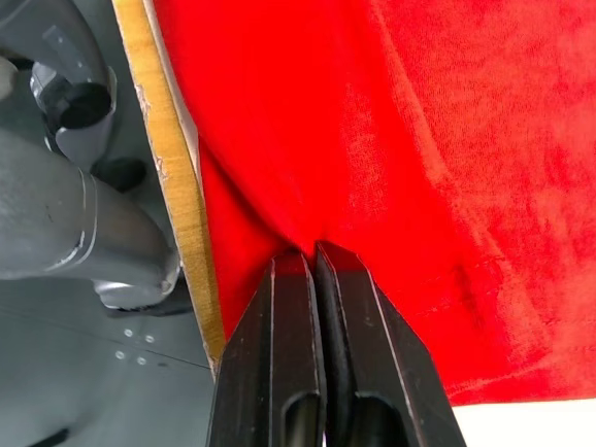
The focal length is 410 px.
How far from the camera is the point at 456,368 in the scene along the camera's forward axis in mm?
101

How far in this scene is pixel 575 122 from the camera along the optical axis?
123mm

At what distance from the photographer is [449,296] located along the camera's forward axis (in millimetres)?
104

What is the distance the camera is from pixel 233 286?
9.8cm

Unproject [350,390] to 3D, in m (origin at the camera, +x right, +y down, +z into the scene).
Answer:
(0.008, 0.024, 0.060)

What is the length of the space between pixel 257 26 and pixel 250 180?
4.5 cm

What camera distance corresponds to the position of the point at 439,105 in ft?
0.38

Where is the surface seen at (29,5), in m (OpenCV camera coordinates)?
(-0.304, -0.246, 0.436)

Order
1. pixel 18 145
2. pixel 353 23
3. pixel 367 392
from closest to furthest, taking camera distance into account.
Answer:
pixel 367 392
pixel 353 23
pixel 18 145

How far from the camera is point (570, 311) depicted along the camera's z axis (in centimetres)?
10.9

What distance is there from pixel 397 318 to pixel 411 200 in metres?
0.05

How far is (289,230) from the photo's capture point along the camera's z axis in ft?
0.31

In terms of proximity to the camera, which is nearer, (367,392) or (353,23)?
(367,392)

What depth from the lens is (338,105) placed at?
111 mm

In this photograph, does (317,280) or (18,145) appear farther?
(18,145)

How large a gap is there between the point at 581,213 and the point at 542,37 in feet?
0.19

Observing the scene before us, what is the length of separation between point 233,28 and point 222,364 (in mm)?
86

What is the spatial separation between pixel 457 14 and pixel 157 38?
0.298 feet

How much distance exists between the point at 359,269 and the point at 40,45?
1.970ft

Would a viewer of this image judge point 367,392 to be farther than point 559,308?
No

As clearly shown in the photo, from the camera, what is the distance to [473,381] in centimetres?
10.1

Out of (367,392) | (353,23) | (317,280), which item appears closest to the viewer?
(367,392)

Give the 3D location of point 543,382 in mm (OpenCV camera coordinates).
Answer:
(63, 41, 106)
